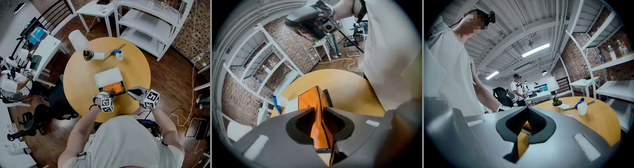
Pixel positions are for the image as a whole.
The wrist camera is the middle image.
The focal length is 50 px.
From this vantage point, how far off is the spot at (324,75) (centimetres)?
The depth is 37.7 centimetres.
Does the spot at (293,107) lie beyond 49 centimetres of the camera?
No
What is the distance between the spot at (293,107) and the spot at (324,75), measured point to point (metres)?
Estimated: 0.298 metres.
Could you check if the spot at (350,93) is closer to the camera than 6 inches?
No
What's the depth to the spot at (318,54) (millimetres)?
The camera is 2060 millimetres from the spot at (318,54).
